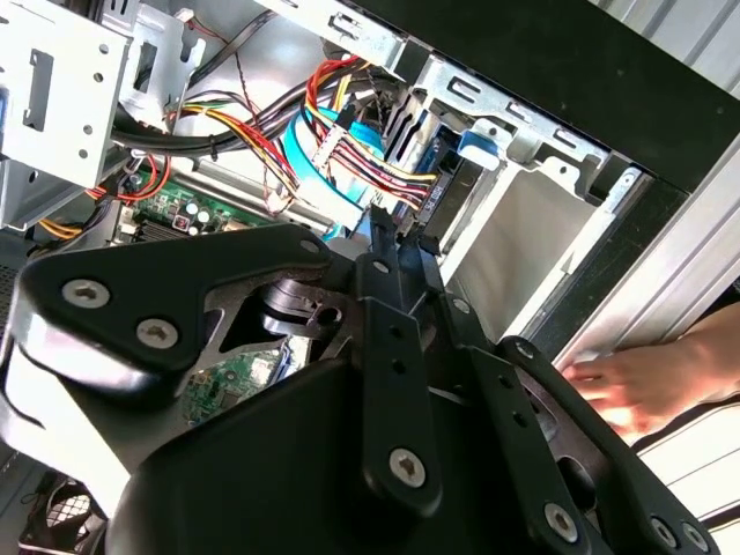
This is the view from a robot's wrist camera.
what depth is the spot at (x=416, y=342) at 9.4 centimeters.
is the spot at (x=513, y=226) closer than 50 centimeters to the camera Yes.
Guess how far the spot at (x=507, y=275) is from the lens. 28.9 centimeters.
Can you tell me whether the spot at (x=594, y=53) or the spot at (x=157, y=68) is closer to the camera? The spot at (x=594, y=53).
